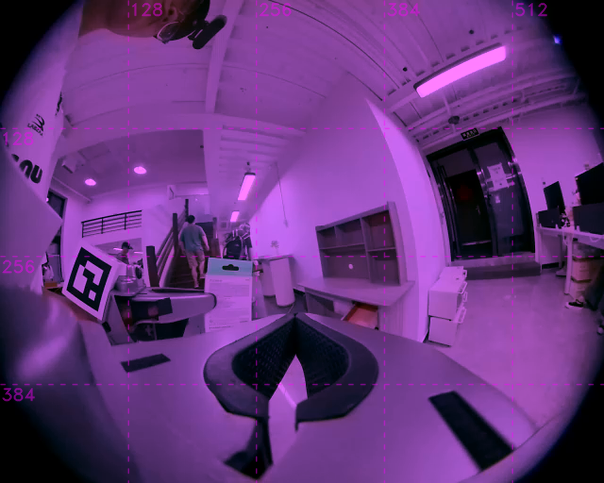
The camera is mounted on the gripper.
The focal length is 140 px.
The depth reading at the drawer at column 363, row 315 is 0.8 metres.
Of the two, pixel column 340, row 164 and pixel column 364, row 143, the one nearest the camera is pixel column 364, row 143.
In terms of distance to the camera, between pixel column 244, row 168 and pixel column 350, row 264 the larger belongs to pixel column 244, row 168.
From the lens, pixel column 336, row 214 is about 1.5 metres away.
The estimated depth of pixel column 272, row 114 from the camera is 1.4 metres.
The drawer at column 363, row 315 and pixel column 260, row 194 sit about 3.4 metres from each other.
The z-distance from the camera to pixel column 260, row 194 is 3.4 metres.
